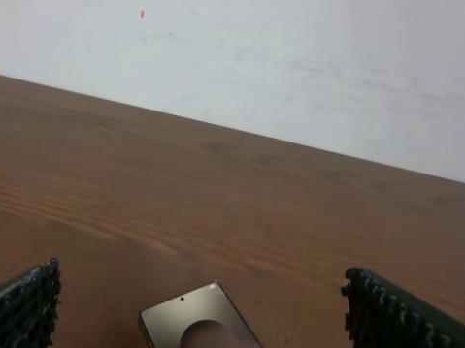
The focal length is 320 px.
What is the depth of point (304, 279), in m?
0.326
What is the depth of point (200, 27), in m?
0.535
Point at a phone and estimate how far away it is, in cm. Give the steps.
Location: (193, 322)
Edges: (140, 314), (240, 314)
Size in the image = 240 - 140 = 100 px
Real size ≈ 8.2 cm
Depth = focal length · real size / size in the image = 320 · 8.2 / 100 = 26.2 cm
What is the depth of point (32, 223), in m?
0.315
